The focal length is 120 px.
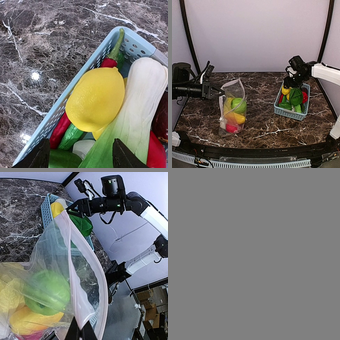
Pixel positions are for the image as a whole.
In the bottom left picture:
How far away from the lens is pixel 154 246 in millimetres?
482

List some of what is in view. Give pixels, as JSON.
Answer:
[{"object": "pale yellow cabbage", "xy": [0, 287]}, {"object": "green apple", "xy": [44, 291]}, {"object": "pinkish zipper", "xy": [102, 284]}]

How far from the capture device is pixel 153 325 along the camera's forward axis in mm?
2571

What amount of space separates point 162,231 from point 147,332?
11.702ft

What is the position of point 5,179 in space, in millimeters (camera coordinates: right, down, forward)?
(-388, -390, 426)

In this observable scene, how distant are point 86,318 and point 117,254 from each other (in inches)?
32.04

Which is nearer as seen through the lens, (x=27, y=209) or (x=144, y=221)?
(x=27, y=209)

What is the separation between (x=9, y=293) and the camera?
0.16 metres

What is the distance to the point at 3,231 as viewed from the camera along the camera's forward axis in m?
0.35

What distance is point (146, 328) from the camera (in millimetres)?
2645

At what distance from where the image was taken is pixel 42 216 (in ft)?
1.67

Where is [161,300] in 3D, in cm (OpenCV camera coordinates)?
(274.6, 154.7, 345.0)

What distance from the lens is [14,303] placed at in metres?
0.16

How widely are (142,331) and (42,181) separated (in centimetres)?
175.3

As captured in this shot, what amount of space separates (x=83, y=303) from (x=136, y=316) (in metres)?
0.95

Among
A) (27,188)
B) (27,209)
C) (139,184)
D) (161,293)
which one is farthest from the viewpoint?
(161,293)

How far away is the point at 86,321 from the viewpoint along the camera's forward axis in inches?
3.06

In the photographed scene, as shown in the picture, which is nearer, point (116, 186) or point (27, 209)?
point (116, 186)
